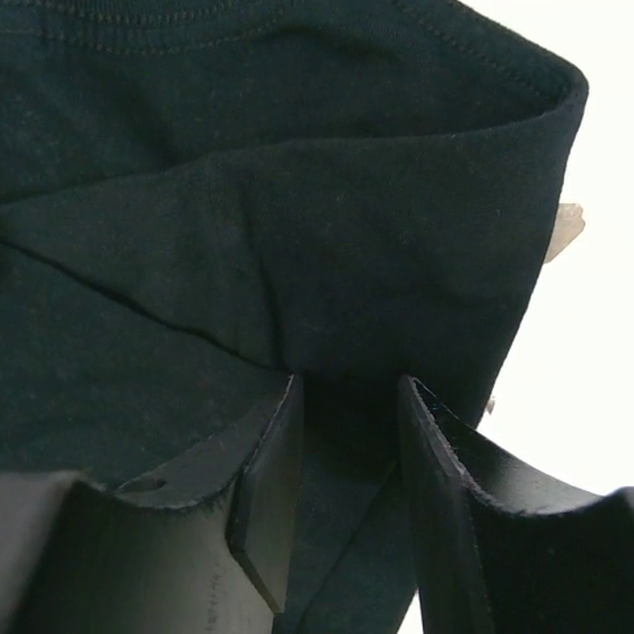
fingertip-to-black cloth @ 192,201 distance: 6.6 cm
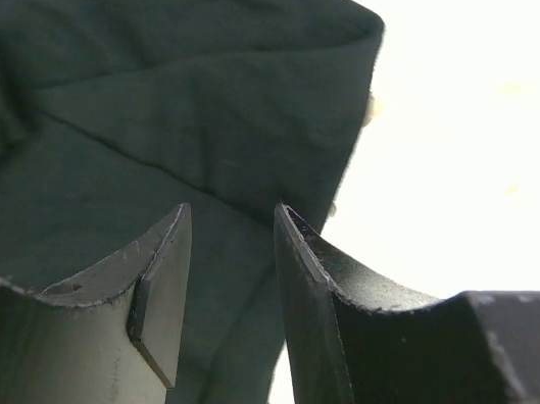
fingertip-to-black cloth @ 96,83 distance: 9.1 cm
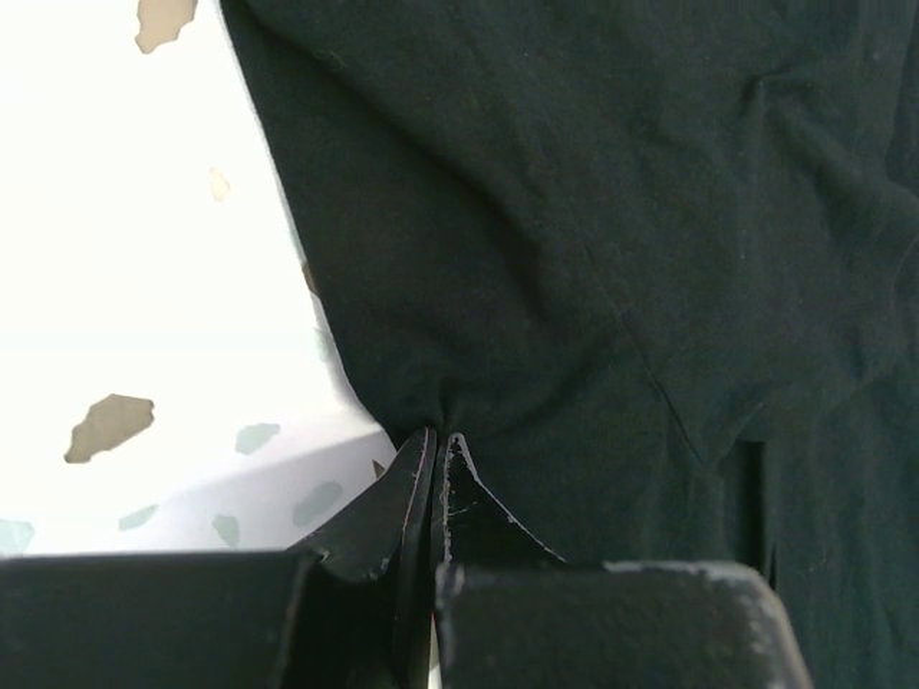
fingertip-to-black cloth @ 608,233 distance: 8.4 cm
